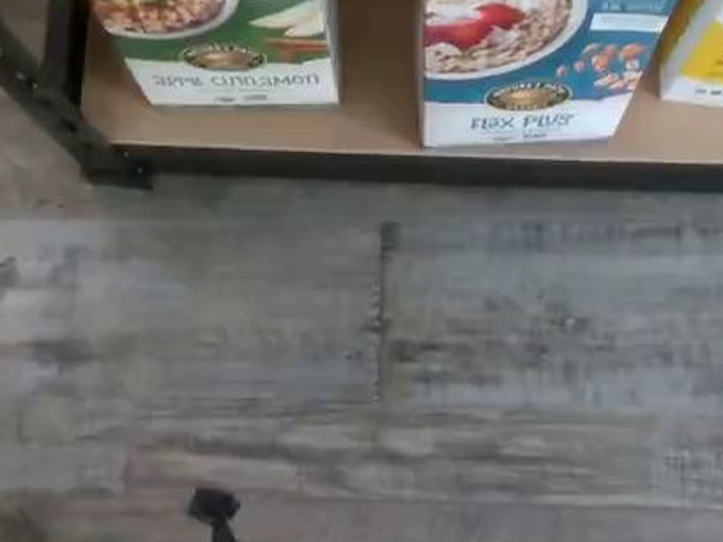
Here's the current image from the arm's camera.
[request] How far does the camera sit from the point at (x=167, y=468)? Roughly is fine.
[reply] 30 inches
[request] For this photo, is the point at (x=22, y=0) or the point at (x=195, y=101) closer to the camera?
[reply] the point at (x=195, y=101)
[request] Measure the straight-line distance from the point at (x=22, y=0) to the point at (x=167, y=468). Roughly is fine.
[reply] 15 inches
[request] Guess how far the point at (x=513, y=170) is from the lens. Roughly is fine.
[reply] 29 inches
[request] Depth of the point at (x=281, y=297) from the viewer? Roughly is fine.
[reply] 31 inches
